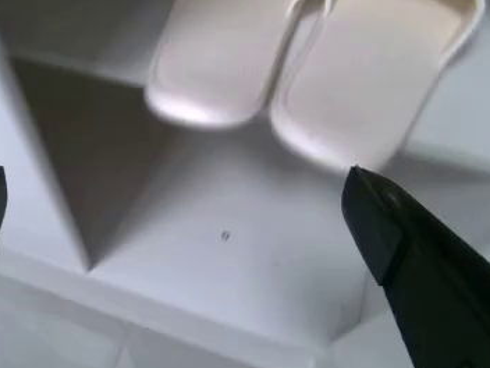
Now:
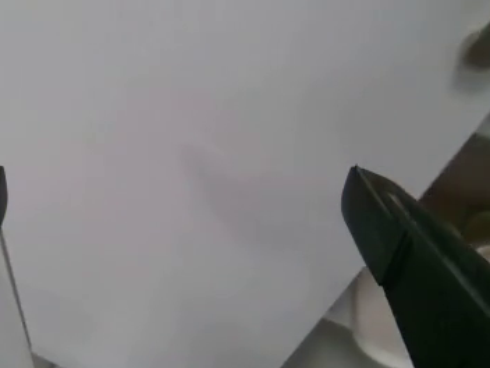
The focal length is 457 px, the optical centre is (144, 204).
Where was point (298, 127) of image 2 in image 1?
out of view
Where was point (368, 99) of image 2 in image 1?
out of view
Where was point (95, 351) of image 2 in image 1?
out of view
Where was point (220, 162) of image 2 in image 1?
out of view
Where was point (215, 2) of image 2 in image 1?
out of view
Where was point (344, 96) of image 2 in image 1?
out of view
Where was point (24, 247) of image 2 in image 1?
out of view
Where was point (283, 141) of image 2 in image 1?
out of view
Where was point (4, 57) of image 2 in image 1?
out of view
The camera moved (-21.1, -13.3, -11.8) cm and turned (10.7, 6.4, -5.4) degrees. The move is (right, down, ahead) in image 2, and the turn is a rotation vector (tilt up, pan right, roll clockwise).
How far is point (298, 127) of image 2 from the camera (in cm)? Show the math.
Match in image 1: out of view, so can't triangulate
Depth ≈ 22.0 cm
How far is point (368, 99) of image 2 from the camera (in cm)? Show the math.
Match in image 1: out of view, so can't triangulate
Depth ≈ 19.9 cm
